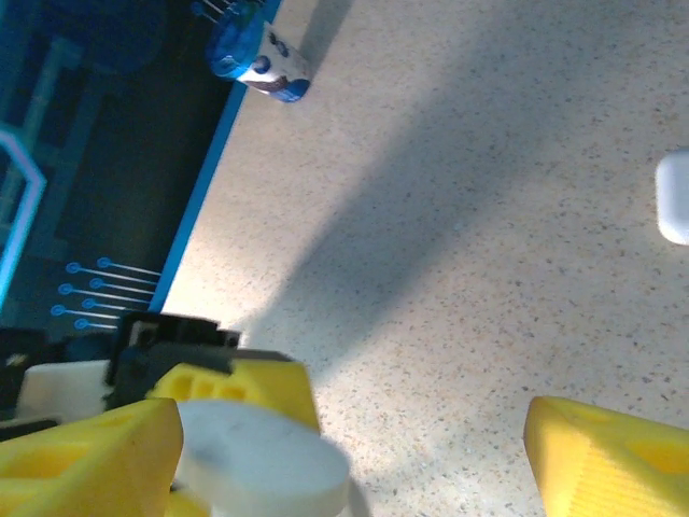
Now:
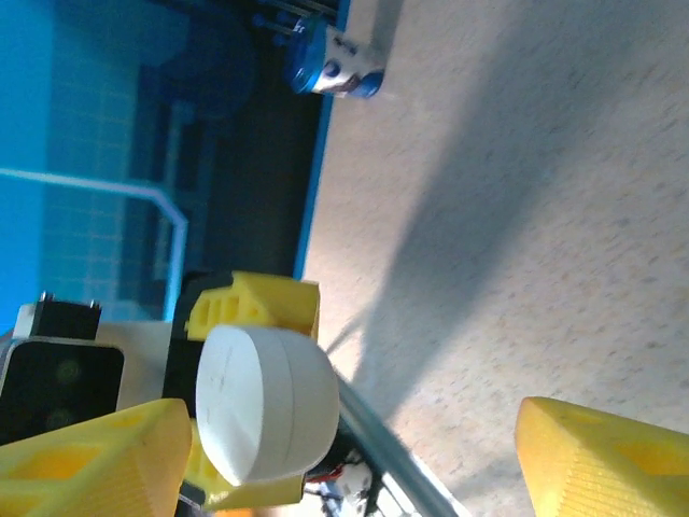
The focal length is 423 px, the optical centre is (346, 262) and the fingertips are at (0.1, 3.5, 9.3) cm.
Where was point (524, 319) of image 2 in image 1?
[420, 351]
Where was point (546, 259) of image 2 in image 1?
[447, 301]
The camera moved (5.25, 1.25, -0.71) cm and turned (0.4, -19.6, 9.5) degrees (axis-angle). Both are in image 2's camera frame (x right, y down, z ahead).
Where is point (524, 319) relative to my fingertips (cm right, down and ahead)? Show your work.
Same point in image 1: (420, 351)
Lens distortion: small
With the camera's turn undone = (420, 351) rotated by (-0.4, 19.6, -9.5) degrees = (602, 338)
Parallax in x = 602 - 524 = 78 px
Pixels from centre = 602 - 346 = 256 px
Depth = (focal length * move right - pixels from centre * move ahead) / parallax = (423 * 5.25 - 256 * (-0.71)) / 78 = (2220.75 - (-181.76)) / 78 = 2402.51 / 78 = 30.8 cm
Right of the camera = (x - centre x) * depth / focal length = (524 - 346) * 30.8 / 423 = 13.0 cm
Down from the camera = (y - centre y) * depth / focal length = (319 - 262) * 30.8 / 423 = 4.2 cm
From the fingertips = (right, down, depth) - fingertips = (13.0, 4.2, 30.8) - (0.1, 3.5, 9.3) = (12.9, 0.7, 21.5) cm
Would the fingertips close on that exact spot? no
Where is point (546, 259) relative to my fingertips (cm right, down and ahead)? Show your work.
Same point in image 1: (447, 301)
Lens distortion: small
With the camera's turn undone = (447, 301) rotated by (-0.4, 19.6, -9.5) degrees = (627, 277)
Parallax in x = 627 - 546 = 81 px
Pixels from centre = 627 - 346 = 281 px
Depth = (focal length * move right - pixels from centre * move ahead) / parallax = (423 * 5.25 - 281 * (-0.71)) / 81 = (2220.75 - (-199.51)) / 81 = 2420.26 / 81 = 29.9 cm
Right of the camera: about 14.3 cm
Down from the camera: about -0.3 cm
From the fingertips = (right, down, depth) - fingertips = (14.3, -0.3, 29.9) - (0.1, 3.5, 9.3) = (14.2, -3.8, 20.6) cm
Would the fingertips close on that exact spot? no
